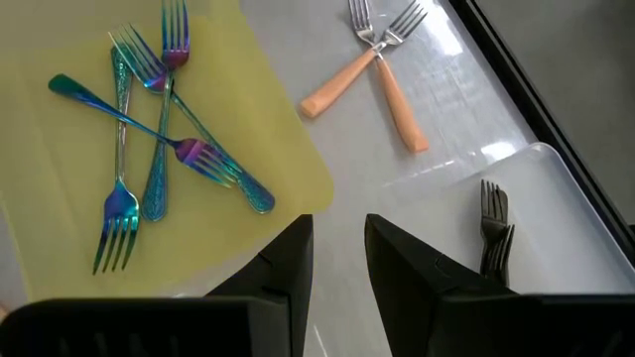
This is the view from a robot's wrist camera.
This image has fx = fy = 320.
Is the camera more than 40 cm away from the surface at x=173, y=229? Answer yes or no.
no
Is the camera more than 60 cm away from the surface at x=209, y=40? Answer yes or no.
no
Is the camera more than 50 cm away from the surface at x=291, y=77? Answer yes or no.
no
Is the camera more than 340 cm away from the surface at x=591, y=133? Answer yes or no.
no
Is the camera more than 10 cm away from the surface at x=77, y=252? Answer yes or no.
yes
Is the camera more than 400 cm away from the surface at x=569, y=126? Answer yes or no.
no
